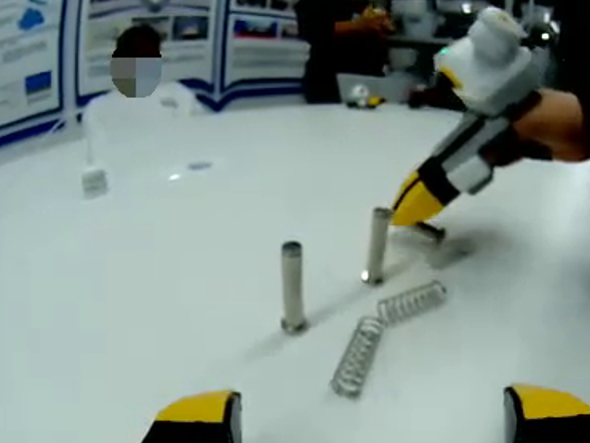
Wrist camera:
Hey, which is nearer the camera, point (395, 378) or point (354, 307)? point (395, 378)
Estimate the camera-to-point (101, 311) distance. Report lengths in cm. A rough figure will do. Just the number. 21
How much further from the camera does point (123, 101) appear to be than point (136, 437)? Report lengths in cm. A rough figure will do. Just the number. 105
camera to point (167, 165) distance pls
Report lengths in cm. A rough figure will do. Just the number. 53
